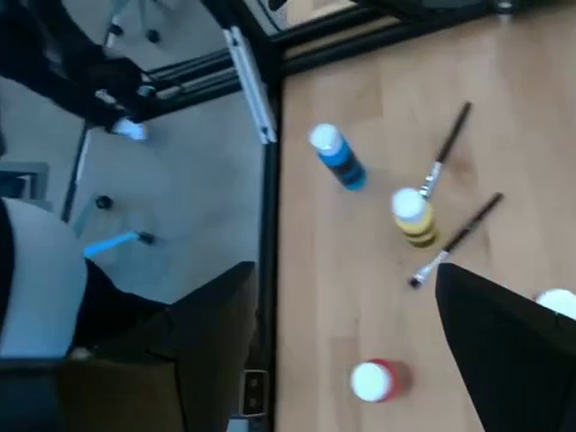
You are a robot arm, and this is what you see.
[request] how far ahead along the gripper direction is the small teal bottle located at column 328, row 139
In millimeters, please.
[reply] 289 millimeters
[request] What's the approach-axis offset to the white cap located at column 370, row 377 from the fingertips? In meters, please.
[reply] 0.136 meters
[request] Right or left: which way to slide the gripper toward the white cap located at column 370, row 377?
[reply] right
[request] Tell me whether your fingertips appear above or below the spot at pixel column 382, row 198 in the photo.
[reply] below
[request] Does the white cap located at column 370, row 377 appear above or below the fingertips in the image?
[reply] below
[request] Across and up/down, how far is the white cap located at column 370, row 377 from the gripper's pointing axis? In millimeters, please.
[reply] right 32 millimeters and down 164 millimeters
